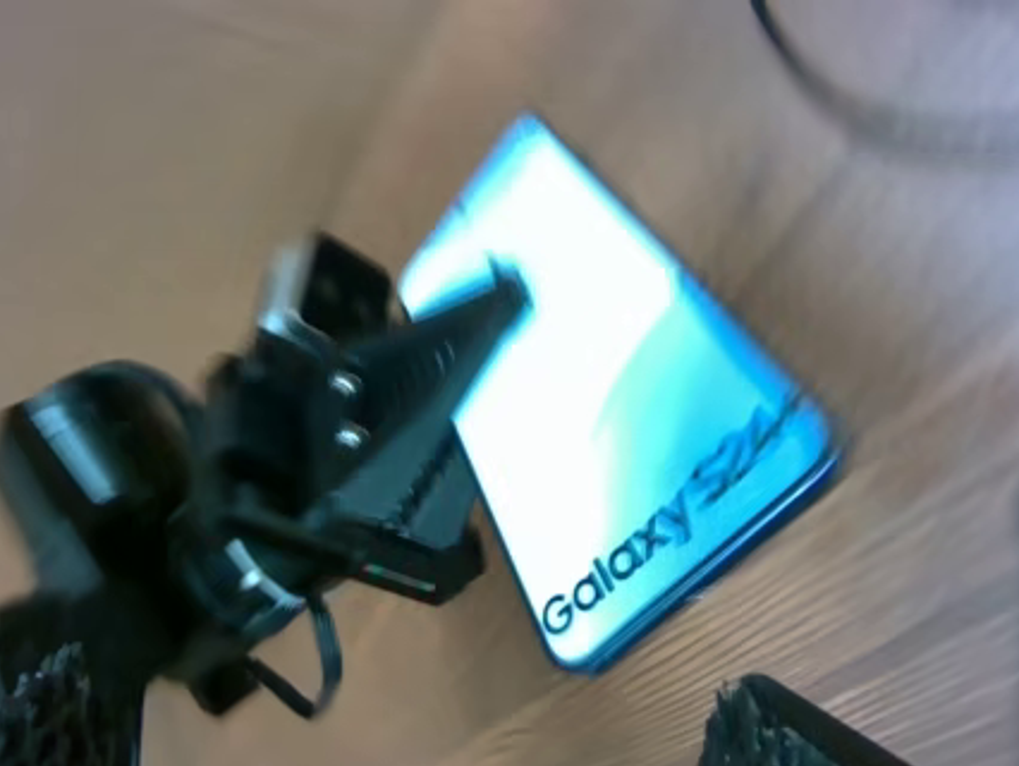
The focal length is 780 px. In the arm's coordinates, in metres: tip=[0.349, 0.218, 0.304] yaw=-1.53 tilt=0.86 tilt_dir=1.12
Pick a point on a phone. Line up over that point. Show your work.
Phone: pixel (644, 439)
Going straight down, the gripper lands at: (983, 487)
Error right in the image: about -0.033 m
Error up in the image: about 0.026 m
Image right, in the arm's axes = (cos(yaw), sin(yaw)) = (cos(-1.53), sin(-1.53)) = (0.041, -0.999)
Image up, in the arm's axes = (-sin(yaw), cos(yaw)) = (0.999, 0.041)
Move = error right * image right + error up * image up = -0.033 * (0.041, -0.999) + 0.026 * (0.999, 0.041) = (0.025, 0.034) m
Goal = tip + move = (0.349, 0.218) + (0.025, 0.034) = (0.374, 0.252) m
Distance to move = sqrt(0.025^2 + 0.034^2) = 0.042 m
Lined up already (within 0.02 m)? 0.042 >= 0.02, so no
